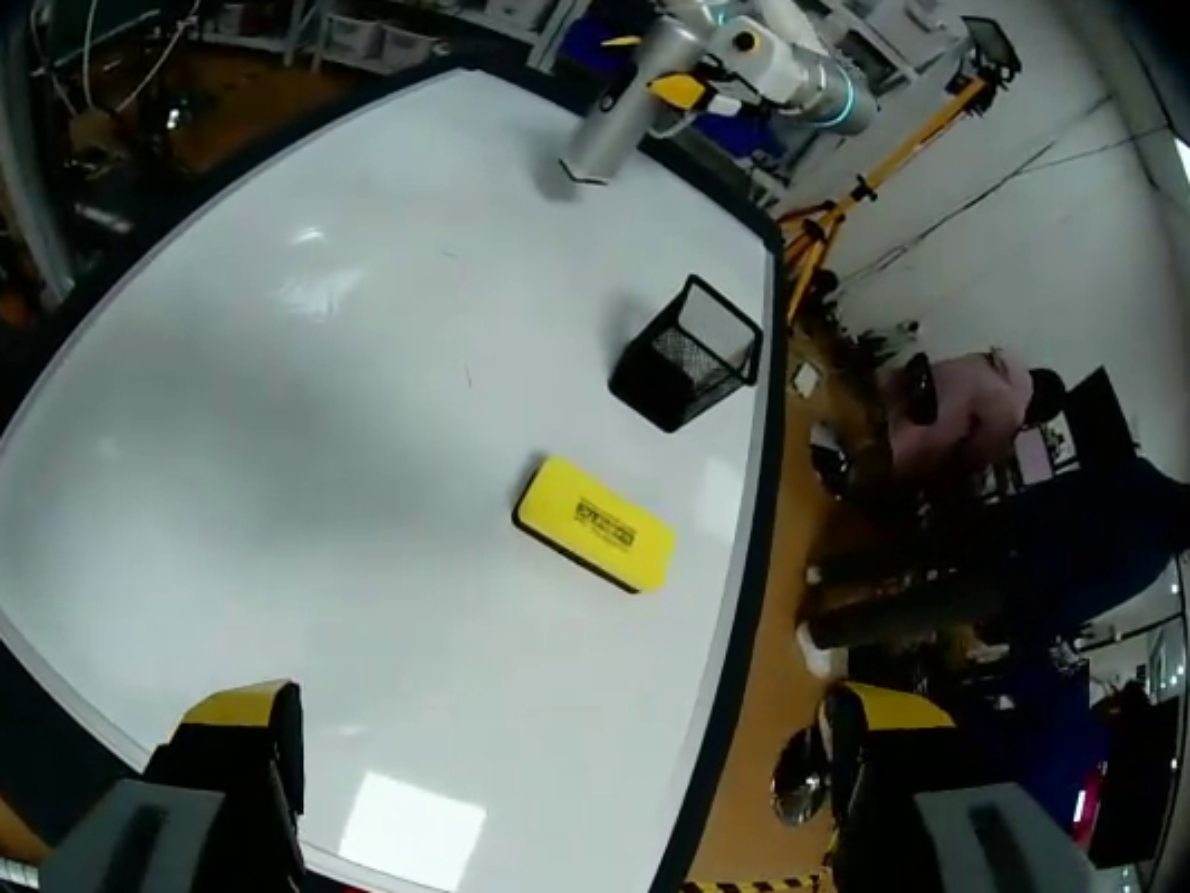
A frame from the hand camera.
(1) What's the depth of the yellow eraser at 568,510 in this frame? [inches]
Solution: 11.8 inches, roughly.
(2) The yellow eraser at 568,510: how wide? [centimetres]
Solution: Maybe 5.3 centimetres.
